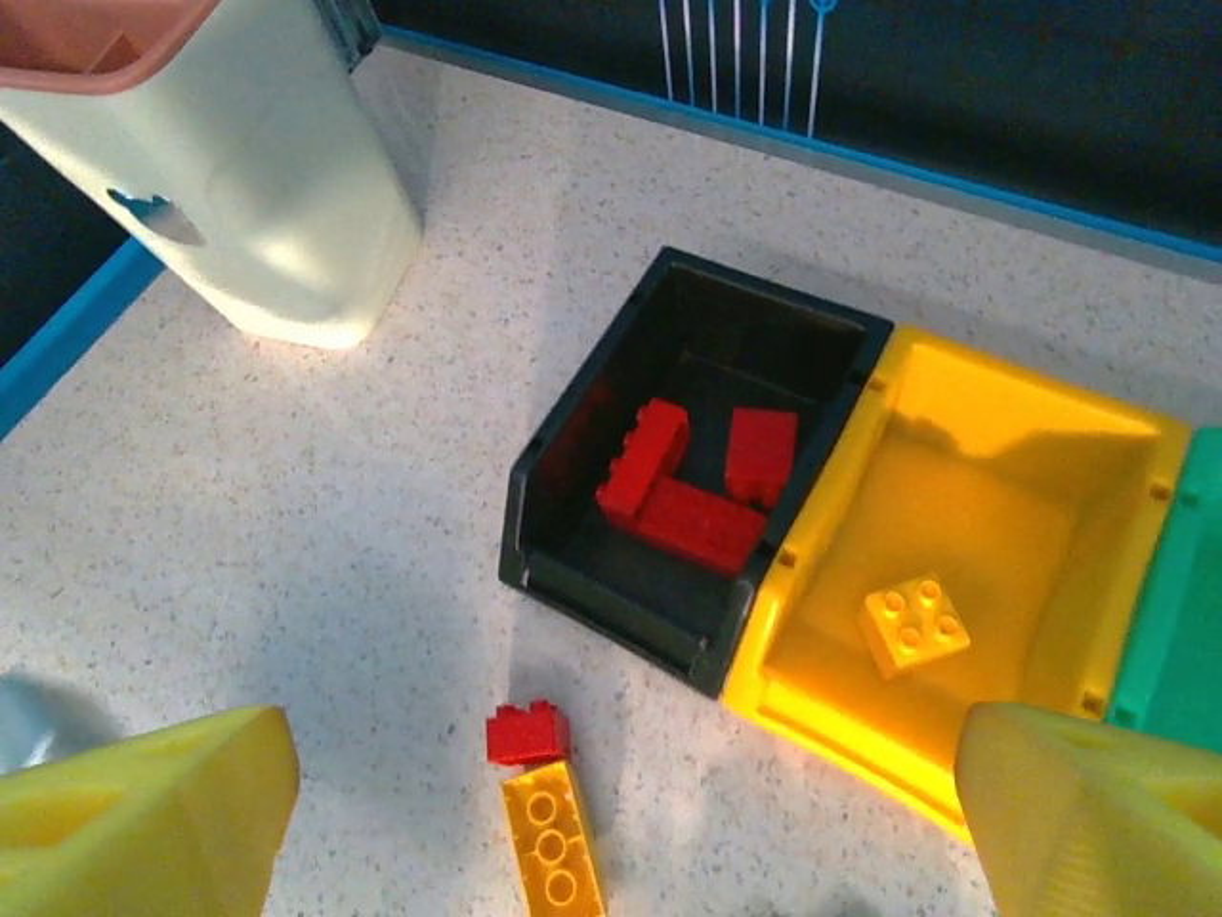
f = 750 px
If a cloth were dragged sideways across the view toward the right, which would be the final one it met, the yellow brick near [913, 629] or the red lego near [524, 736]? the yellow brick
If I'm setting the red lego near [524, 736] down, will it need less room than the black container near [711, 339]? yes
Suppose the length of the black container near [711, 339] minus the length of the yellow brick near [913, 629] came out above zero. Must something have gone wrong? no
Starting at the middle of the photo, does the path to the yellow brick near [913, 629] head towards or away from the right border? towards
